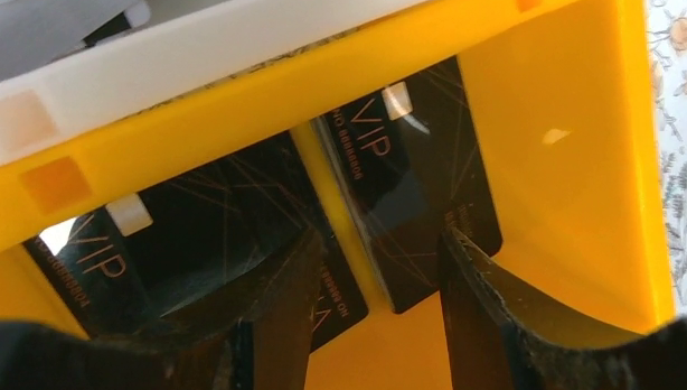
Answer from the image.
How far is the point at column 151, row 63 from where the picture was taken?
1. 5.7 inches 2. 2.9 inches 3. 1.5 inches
2.
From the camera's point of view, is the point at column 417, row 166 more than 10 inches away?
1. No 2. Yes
1.
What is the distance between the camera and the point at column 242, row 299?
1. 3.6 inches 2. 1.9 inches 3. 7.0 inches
1.
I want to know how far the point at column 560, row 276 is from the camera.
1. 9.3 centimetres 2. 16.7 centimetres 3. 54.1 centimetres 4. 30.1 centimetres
2.
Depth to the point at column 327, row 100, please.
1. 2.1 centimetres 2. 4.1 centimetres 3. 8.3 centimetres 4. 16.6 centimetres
3.
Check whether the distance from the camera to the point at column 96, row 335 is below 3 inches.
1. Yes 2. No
2.
